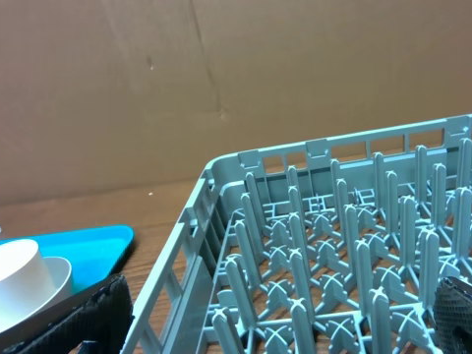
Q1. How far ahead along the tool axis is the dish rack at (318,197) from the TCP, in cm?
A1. 34.0 cm

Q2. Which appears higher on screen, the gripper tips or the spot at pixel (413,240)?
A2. the spot at pixel (413,240)

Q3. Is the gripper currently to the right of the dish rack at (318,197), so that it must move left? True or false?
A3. false

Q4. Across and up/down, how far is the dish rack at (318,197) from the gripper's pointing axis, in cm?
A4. right 5.1 cm, down 15.1 cm

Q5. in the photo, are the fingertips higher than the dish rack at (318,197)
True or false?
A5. false

